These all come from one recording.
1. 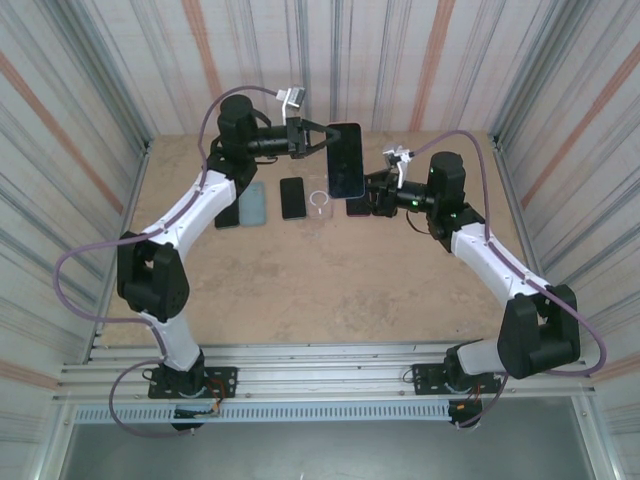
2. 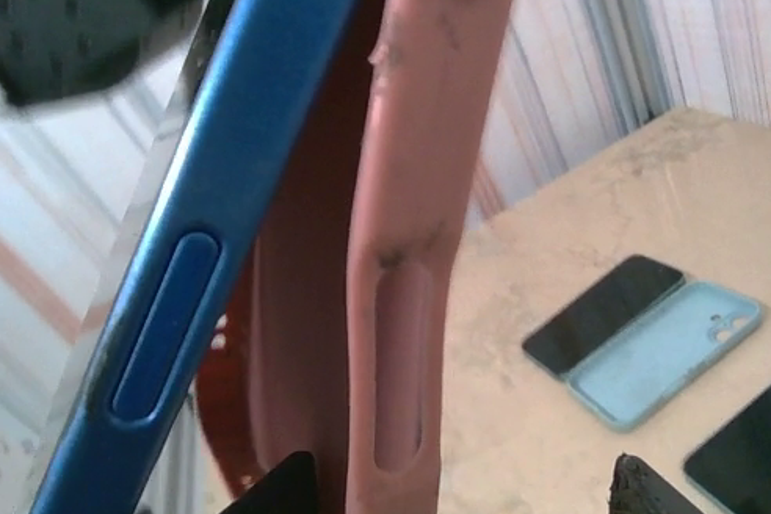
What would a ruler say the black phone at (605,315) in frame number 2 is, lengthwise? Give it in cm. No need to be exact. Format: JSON {"estimate_cm": 15}
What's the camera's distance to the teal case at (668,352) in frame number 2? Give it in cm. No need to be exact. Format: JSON {"estimate_cm": 48}
